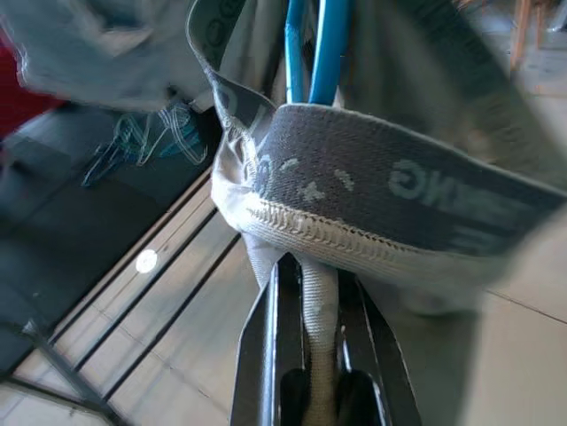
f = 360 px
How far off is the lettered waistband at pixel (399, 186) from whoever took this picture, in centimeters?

6.8 cm

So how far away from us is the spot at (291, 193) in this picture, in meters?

0.071 m

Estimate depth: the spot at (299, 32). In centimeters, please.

12.1 cm

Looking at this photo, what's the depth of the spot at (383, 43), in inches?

4.5 in

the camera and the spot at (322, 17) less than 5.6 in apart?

yes

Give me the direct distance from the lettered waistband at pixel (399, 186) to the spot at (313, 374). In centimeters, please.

3.9 cm

